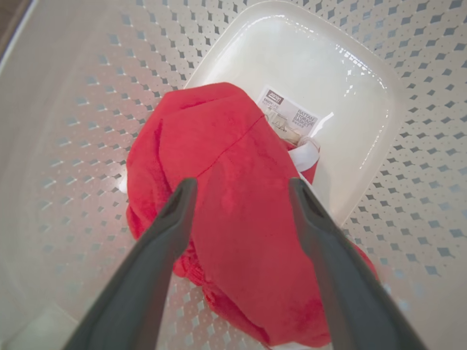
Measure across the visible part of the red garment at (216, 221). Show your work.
True span ≈ 18.3 cm
Edge pixels: (191, 89), (238, 328)
Apparent span = √((238 - 191)² + (328 - 89)²) = 244 px
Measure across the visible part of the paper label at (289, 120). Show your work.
True span ≈ 5.8 cm
Edge pixels: (258, 99), (309, 134)
Apparent span = √((309 - 258)² + (134 - 99)²) = 62 px
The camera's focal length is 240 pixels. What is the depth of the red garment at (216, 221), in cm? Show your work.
Distance from the camera = focal length × true span / apparent span = 240 × 18.3 / 244 = 18.0 cm
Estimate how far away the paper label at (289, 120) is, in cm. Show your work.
Distance from the camera = focal length × true span / apparent span = 240 × 5.8 / 62 = 22.5 cm
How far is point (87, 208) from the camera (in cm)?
16.5
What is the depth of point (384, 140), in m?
0.207
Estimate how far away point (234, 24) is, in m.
0.205
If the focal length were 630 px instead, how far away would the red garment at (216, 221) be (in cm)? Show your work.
Distance from the camera = focal length × true span / apparent span = 630 × 18.3 / 244 = 47.2 cm
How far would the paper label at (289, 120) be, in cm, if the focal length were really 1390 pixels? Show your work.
Distance from the camera = focal length × true span / apparent span = 1390 × 5.8 / 62 = 130.0 cm
